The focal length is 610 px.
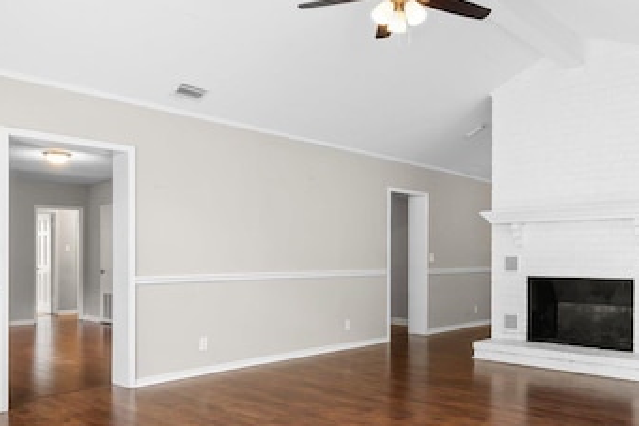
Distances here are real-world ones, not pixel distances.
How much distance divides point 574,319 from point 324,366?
8.94 feet

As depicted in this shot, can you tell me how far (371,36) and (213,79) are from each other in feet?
4.70

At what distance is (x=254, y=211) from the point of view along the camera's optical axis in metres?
6.51

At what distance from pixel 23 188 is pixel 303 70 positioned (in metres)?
6.78

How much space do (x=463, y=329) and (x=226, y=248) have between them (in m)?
4.74

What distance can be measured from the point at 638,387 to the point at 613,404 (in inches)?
31.5

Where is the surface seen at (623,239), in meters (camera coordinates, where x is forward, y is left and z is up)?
(6.07, -3.04, -0.28)

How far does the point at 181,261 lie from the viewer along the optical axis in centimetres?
578

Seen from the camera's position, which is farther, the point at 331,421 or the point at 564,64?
the point at 564,64

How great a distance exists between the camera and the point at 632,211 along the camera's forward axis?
19.3ft

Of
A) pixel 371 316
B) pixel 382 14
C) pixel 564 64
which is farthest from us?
pixel 371 316

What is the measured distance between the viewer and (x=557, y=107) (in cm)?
662

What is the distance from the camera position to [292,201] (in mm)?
6933

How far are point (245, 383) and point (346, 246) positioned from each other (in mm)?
2679

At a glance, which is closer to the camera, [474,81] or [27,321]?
[474,81]

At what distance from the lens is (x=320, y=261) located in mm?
7259

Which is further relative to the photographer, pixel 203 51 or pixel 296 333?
pixel 296 333

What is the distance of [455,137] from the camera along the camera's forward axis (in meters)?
8.29

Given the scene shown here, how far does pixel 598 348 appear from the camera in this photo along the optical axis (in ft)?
20.4

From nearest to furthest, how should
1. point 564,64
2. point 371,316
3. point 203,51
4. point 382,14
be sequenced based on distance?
point 382,14 < point 203,51 < point 564,64 < point 371,316

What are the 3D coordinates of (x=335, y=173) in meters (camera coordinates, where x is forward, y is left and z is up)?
(7.50, -0.20, 0.46)

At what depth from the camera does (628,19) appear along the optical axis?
504 centimetres

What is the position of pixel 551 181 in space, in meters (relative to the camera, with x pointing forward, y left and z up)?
(6.61, -2.50, 0.33)
